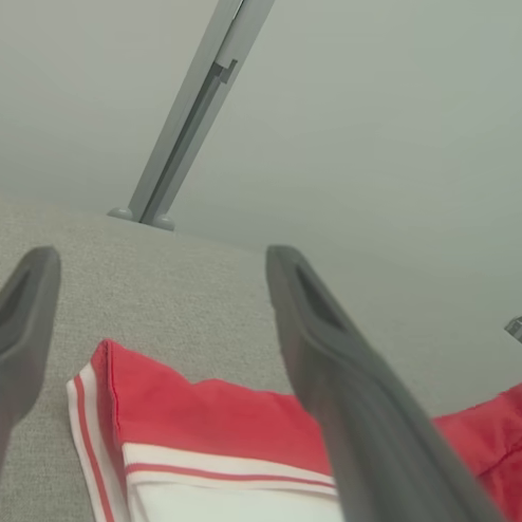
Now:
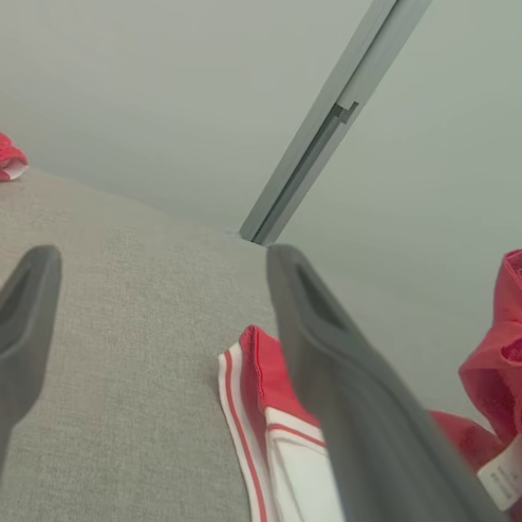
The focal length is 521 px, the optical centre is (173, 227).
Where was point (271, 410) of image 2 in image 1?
[130, 446]
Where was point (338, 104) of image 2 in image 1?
[217, 62]
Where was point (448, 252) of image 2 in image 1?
[338, 207]
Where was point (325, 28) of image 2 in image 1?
out of view
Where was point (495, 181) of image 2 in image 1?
[377, 133]
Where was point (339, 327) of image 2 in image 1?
on the gripper
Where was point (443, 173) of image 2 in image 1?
[327, 129]
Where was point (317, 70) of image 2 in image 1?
[191, 27]
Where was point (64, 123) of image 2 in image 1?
out of view
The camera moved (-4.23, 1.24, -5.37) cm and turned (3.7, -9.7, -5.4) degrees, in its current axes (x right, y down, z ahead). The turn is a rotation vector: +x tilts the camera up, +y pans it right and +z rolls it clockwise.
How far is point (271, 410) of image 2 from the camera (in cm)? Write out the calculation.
Match in image 1: (130, 446)
Lens distortion: small
With the camera's turn undone = (130, 446) rotated by (-3.7, 9.7, 5.4) degrees = (196, 485)
Parallax in x = 196 - 271 = -75 px
Pixels from centre = 196 - 173 = 23 px
Depth = (focal length · move right - pixels from centre · move ahead) / parallax = (521 · (-4.23) - 23 · (-5.37)) / (-75) = (-2203.83 - (-123.51)) / (-75) = -2080.32 / (-75) = 27.7 cm
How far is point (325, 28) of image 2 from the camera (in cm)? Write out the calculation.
Match in image 1: out of view, so can't triangulate
Estimated depth ≈ 69.4 cm
